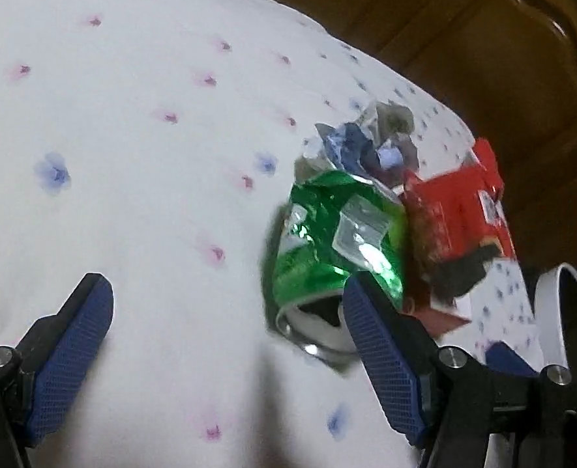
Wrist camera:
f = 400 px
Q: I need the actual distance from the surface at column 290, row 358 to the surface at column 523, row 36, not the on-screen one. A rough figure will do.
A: Approx. 743 mm.
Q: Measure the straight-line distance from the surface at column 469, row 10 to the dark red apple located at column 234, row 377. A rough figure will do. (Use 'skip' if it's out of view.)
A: skip
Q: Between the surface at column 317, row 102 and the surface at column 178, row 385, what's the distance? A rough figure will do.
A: Approx. 205 mm.
